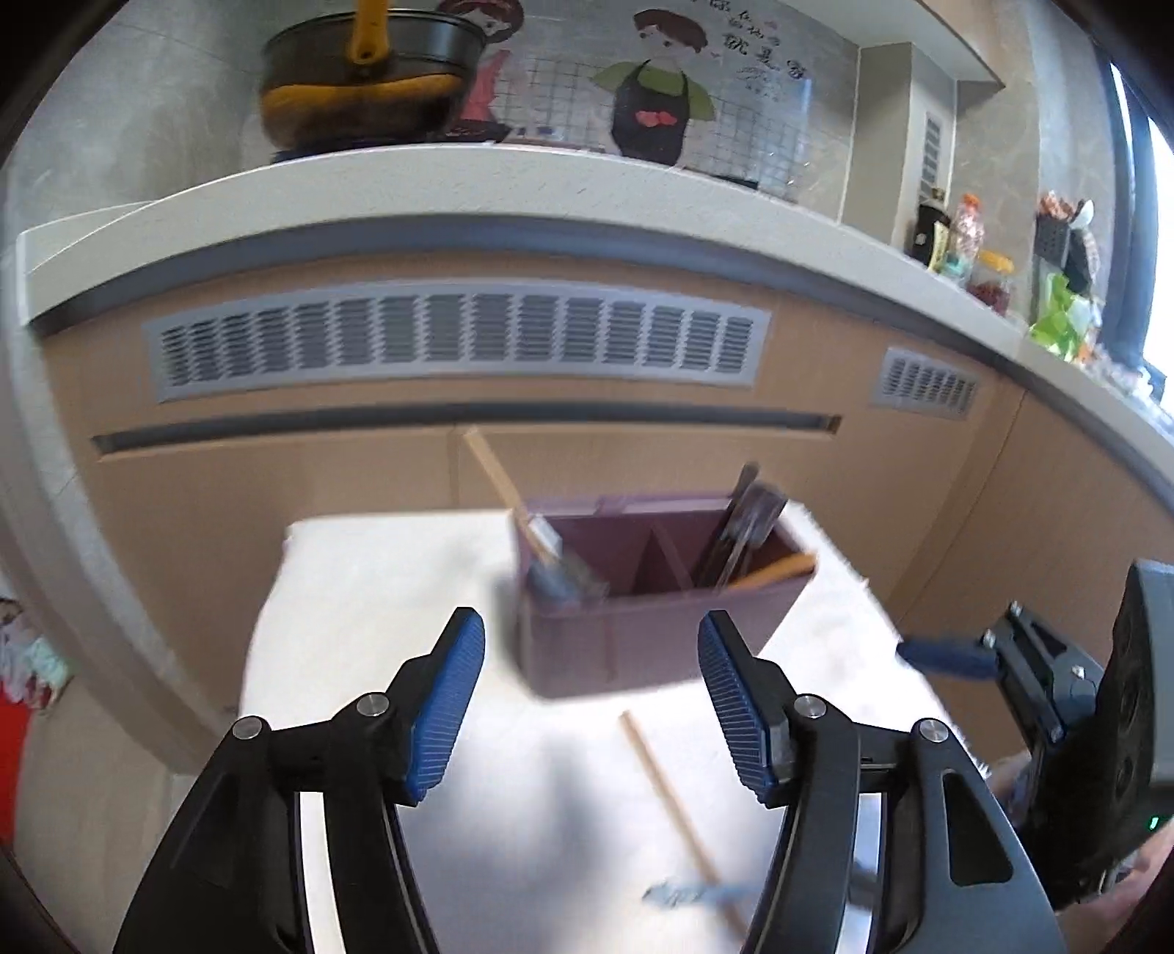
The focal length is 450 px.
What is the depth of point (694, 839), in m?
0.207
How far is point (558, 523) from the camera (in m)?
0.282
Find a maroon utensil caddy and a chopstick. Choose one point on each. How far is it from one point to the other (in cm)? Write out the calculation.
Maroon utensil caddy: pixel (629, 641), depth ≈ 24.7 cm
Chopstick: pixel (633, 733), depth ≈ 26.7 cm
Difference in the image plane ≈ 7.4 cm
Depth difference = 26.7 - 24.7 = 2.0 cm
Distance = √(difference in the image plane² + depth difference²) = √(7.4² + 2.0²) = 7.7 cm
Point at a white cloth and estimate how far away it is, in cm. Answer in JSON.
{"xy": [544, 836], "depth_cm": 20.3}
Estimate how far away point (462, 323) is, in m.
0.330
